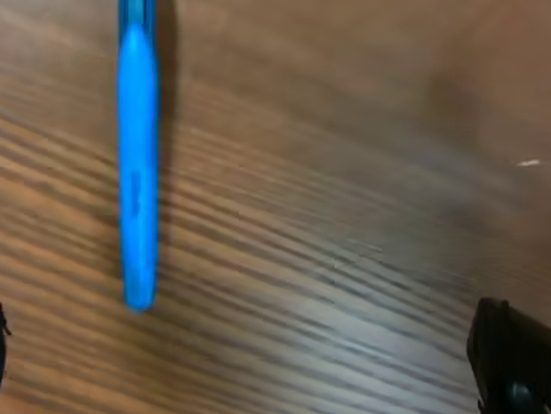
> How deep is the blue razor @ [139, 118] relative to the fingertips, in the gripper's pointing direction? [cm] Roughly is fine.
5cm
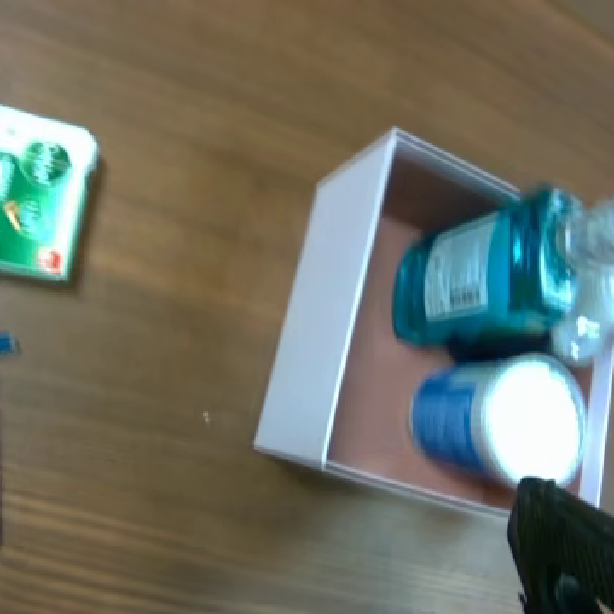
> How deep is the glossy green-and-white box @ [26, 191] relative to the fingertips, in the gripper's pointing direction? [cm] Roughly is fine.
23cm
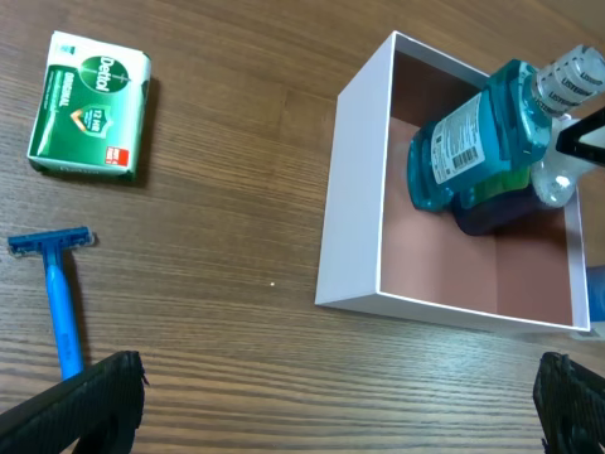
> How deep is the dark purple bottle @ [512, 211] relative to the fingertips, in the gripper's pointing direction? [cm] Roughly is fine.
24cm
